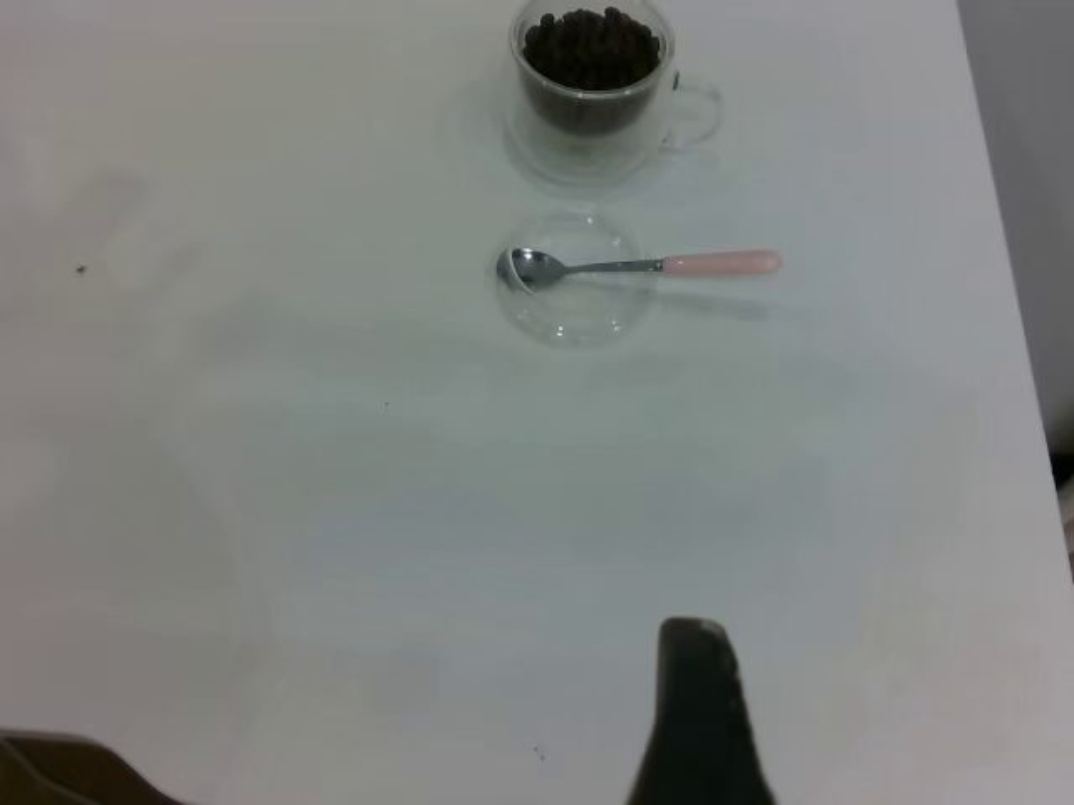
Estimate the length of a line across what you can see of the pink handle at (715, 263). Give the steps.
Actual size ≈ 6.0 cm
Opposite edges: (663, 265), (780, 261)
Apparent size = sqrt((780 - 663)^2 + (265 - 261)^2) = 117 px
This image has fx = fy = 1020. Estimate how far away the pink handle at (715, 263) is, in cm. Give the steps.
Depth = focal length * actual size / apparent size = 1020 * 6.0 / 117 = 52.3 cm
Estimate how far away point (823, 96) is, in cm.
62.6
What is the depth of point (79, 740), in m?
0.433
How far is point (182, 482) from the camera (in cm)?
48.9
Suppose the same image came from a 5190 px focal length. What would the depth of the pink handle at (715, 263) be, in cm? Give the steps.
Depth = focal length * actual size / apparent size = 5190 * 6.0 / 117 = 266.2 cm
